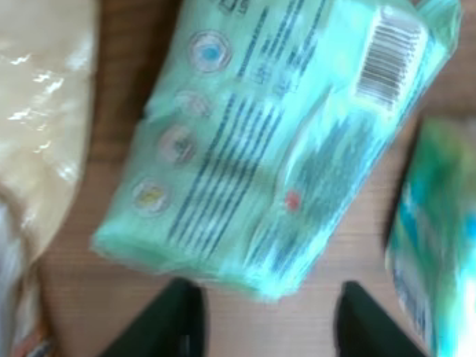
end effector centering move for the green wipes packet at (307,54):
1.3 centimeters right / 3.9 centimeters up
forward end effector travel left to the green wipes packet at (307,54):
5.3 centimeters
